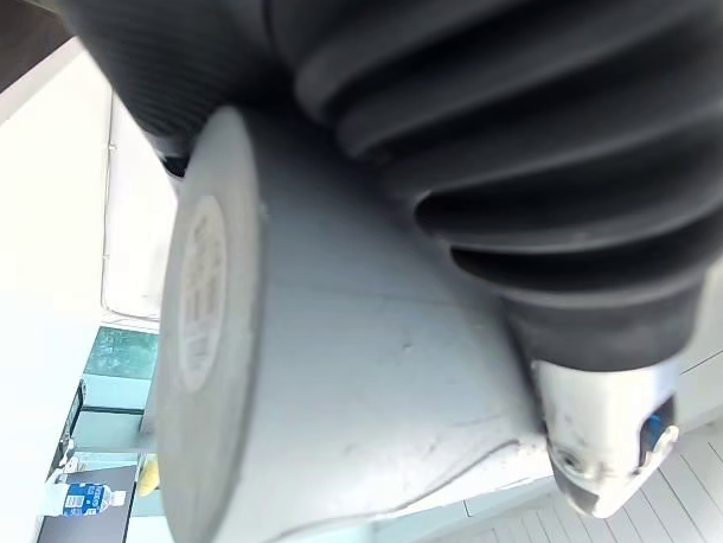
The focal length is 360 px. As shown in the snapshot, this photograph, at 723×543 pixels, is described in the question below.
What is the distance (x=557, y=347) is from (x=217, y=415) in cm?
6.6

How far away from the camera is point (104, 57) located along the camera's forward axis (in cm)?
6.9

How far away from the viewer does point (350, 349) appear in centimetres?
6.3

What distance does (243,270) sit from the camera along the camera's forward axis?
6.1 cm

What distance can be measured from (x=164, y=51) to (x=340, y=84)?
0.035 m

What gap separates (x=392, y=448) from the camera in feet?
0.217

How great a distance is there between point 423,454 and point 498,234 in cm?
4.4

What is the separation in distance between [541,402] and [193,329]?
0.080 meters

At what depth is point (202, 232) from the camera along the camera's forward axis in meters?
0.076

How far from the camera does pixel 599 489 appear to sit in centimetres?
8.3

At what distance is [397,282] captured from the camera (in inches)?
2.72

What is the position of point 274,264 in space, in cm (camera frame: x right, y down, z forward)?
(-1.4, -0.1, 5.8)

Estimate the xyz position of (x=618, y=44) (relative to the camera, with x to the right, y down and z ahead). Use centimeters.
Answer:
(3.1, -2.7, 4.4)

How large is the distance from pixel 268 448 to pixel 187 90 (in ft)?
0.226

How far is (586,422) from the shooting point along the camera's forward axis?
0.077 metres

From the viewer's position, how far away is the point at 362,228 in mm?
68

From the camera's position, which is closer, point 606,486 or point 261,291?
point 261,291

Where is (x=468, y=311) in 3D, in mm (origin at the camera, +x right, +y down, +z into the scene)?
(23, 9, 77)

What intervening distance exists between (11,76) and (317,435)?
40.8 cm

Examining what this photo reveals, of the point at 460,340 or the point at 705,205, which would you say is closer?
the point at 705,205
